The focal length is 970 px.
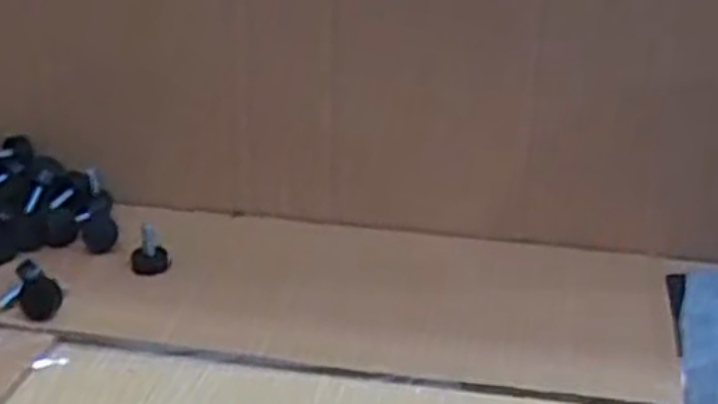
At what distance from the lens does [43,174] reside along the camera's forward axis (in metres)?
0.691

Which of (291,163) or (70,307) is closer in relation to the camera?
(70,307)

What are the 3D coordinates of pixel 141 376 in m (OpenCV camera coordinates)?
(-0.130, 0.104, 0.571)

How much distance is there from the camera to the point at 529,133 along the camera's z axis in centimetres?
78.1

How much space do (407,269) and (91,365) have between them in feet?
0.706

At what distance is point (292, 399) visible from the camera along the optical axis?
553 millimetres

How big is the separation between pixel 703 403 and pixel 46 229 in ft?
5.262

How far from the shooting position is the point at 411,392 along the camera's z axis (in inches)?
21.70

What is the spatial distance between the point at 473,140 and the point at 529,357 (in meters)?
0.229

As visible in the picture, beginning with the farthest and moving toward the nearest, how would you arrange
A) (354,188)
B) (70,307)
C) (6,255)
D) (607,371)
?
(354,188)
(6,255)
(70,307)
(607,371)

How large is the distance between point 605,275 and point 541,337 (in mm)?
103

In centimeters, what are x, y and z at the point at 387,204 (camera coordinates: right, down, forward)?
(2.3, 0.2, 77.9)

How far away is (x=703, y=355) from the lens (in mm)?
1963

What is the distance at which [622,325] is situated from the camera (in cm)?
59.4

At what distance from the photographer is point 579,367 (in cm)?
55.3

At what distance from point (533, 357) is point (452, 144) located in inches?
8.95

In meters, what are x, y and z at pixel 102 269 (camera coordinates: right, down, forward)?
(-0.177, 0.047, 0.660)

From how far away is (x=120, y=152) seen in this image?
2.463 ft

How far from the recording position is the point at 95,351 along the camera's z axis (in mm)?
589

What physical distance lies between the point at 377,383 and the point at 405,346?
3.1 centimetres

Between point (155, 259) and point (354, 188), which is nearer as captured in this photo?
point (155, 259)

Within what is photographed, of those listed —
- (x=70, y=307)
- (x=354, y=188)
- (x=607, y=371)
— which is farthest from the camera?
(x=354, y=188)

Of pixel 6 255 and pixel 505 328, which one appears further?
pixel 6 255
